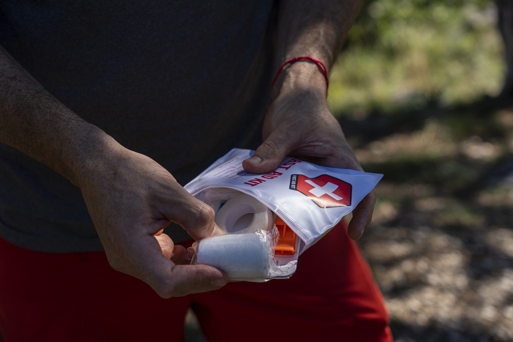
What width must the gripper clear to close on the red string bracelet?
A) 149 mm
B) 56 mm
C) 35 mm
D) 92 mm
B

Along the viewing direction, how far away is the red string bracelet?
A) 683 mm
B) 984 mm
B

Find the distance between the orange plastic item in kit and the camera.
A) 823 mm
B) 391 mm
A

